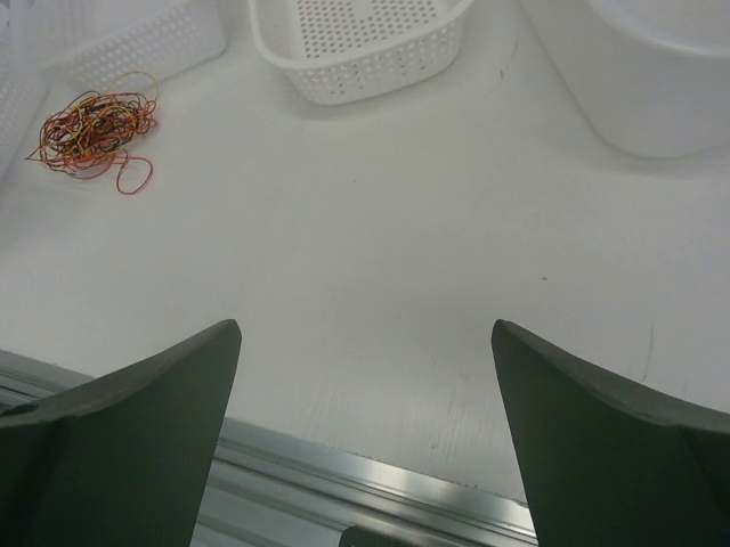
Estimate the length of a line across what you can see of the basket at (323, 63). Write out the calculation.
True size: about 20.6 cm
Opposite edges: (260, 52), (456, 52)
Size in pixels = 456 - 260 = 196 px
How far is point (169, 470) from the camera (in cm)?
9.8
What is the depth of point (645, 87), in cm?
32.9
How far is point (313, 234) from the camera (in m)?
0.456
